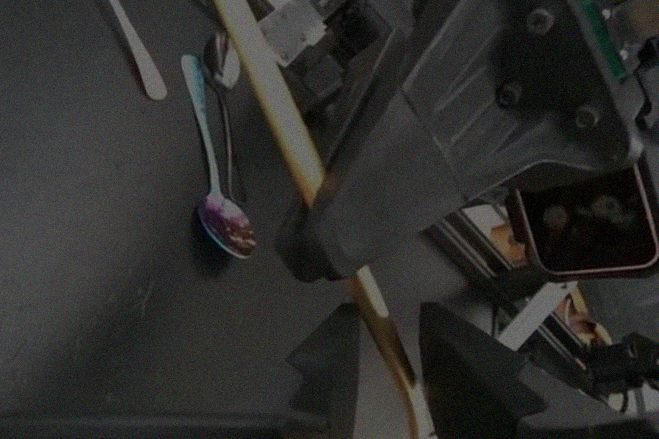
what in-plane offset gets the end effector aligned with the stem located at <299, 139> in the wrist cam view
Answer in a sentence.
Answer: Adjust 0.8 in left and 1.7 in up.
